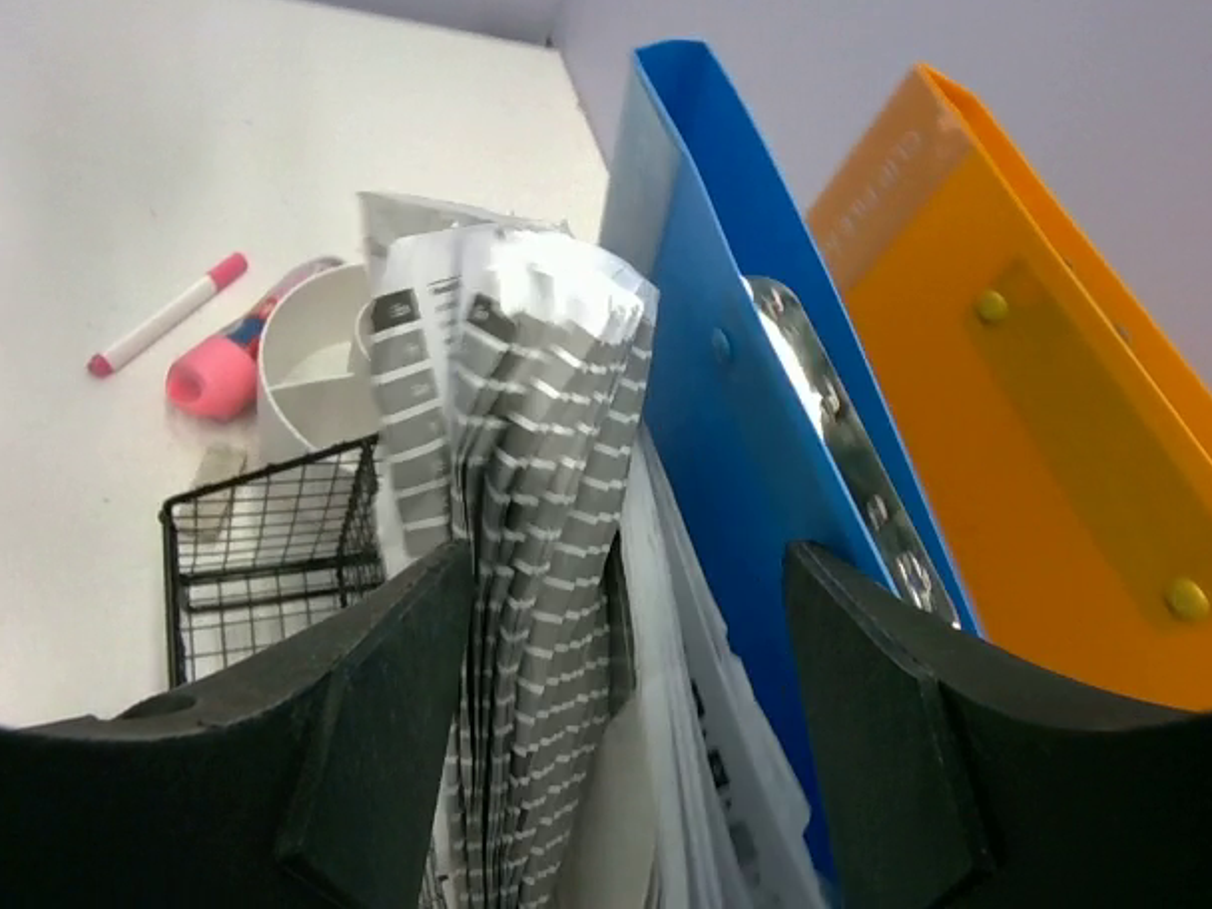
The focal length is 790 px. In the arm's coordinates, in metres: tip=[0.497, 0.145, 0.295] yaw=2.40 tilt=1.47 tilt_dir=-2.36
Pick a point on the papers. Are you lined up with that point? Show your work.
Papers: pixel (517, 471)
Where the gripper would land, going straight down: (605, 579)
Offset right in the image ≈ -0.023 m
Offset up in the image ≈ 0.012 m
Image right, in the arm's axes = (cos(yaw), sin(yaw)) = (cos(2.40), sin(2.40)) = (-0.737, 0.675)
Image up, in the arm's axes = (-sin(yaw), cos(yaw)) = (-0.675, -0.737)
Move = offset right × image right + offset up × image up = -0.023 × (-0.737, 0.675) + 0.012 × (-0.675, -0.737) = (0.009, -0.024) m
Goal = tip + move = (0.497, 0.145) + (0.009, -0.024) = (0.506, 0.121) m
Length of the move = √(0.009² + (-0.024)²) = 0.026 m
Lined up (within 0.02 m)? 0.026 ≥ 0.02, so no
